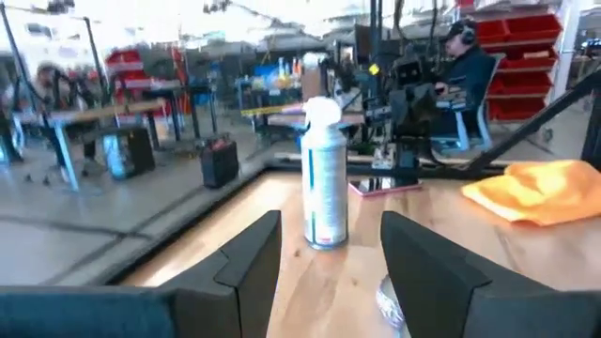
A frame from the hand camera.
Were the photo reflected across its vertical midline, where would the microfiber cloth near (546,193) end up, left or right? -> Left
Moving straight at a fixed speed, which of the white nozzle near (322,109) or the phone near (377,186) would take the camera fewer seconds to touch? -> The white nozzle
